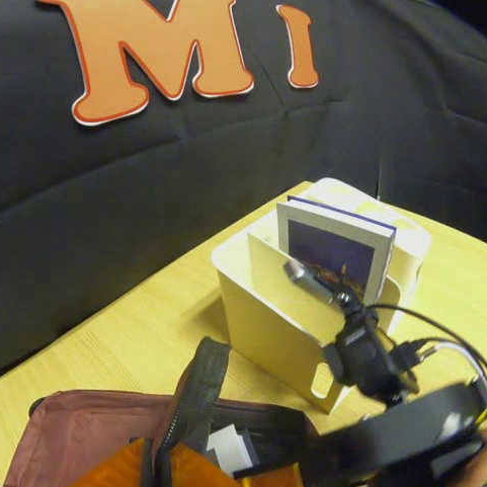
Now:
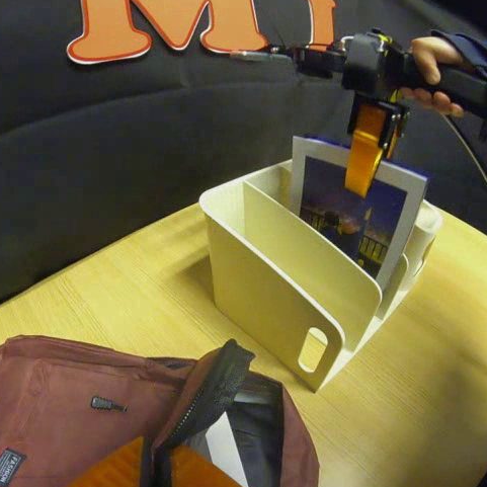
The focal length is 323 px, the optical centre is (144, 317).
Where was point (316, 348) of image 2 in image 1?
[326, 377]
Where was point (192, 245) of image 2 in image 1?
[204, 288]
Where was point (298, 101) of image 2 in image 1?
[286, 133]
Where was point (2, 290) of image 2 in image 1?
[30, 344]
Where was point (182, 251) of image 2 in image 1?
[195, 295]
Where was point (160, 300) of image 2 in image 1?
[179, 344]
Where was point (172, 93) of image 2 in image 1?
[171, 145]
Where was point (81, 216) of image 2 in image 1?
[98, 271]
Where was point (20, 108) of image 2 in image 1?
[34, 177]
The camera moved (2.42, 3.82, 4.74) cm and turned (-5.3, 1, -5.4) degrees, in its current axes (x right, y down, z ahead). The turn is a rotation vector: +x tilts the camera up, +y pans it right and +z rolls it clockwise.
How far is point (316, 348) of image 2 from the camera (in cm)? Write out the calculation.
Same point in image 1: (326, 377)
Lens distortion: too large to triangulate
Depth: about 38.1 cm
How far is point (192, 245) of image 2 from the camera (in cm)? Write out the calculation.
Same point in image 1: (204, 288)
Lens distortion: too large to triangulate
Depth: about 58.5 cm
